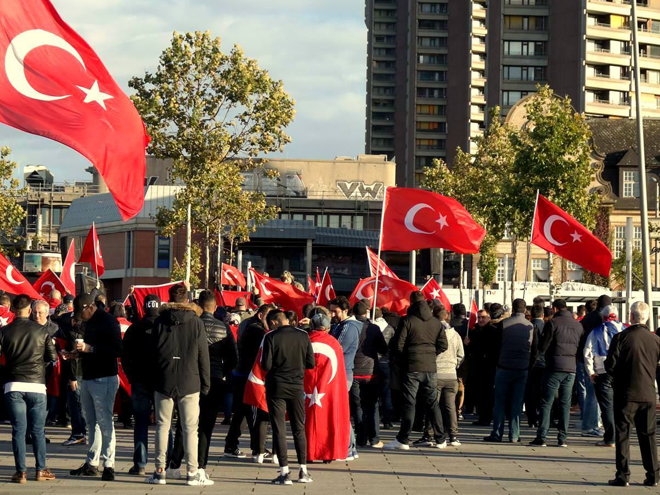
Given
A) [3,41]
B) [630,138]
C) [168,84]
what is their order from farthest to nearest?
1. [630,138]
2. [168,84]
3. [3,41]

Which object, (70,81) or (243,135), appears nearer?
(70,81)

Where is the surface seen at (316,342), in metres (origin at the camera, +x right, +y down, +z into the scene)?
(-0.14, 1.04, 12.84)

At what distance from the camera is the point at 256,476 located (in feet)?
41.1

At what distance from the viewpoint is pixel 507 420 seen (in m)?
18.8

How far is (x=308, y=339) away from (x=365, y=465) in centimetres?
223

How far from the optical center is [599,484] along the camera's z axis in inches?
481

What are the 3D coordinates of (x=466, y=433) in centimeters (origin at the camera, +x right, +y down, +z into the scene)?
(204, 278, 1758)

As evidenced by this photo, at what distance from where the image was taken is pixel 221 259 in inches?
2359

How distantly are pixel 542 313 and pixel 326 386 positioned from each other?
17.2 feet

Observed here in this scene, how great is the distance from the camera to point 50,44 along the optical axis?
10.8 meters

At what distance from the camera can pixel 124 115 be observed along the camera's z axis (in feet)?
36.5

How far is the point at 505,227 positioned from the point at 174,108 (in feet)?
47.3

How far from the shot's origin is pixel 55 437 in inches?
635

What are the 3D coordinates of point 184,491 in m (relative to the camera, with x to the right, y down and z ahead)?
(-1.39, 2.33, 11.19)

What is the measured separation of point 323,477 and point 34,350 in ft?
11.1

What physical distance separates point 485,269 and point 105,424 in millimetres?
51806

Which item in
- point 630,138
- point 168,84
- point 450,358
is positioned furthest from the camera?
point 630,138

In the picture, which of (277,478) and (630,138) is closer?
(277,478)

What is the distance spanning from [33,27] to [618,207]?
62.8 meters

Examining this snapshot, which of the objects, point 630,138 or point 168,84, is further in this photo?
point 630,138

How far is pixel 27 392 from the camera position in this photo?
11241 mm

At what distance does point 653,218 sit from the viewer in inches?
2729
